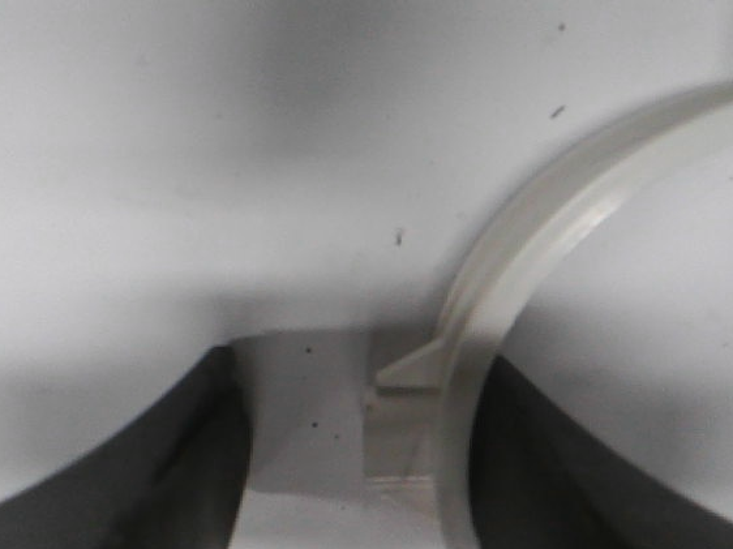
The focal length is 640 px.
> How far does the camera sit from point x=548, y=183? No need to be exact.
~11 cm
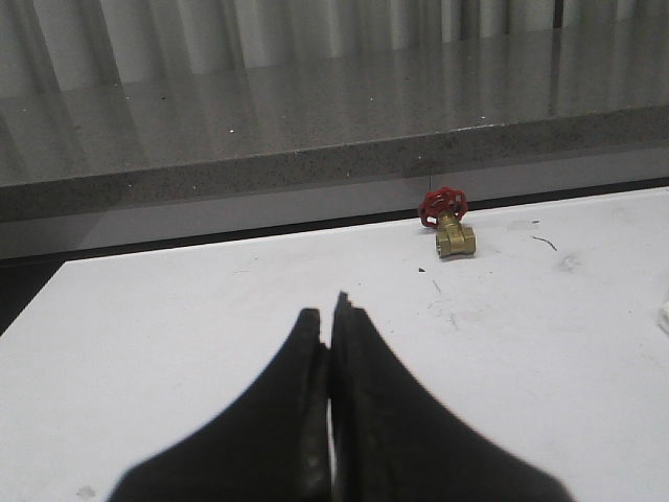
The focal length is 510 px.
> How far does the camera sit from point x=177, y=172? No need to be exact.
~55 cm
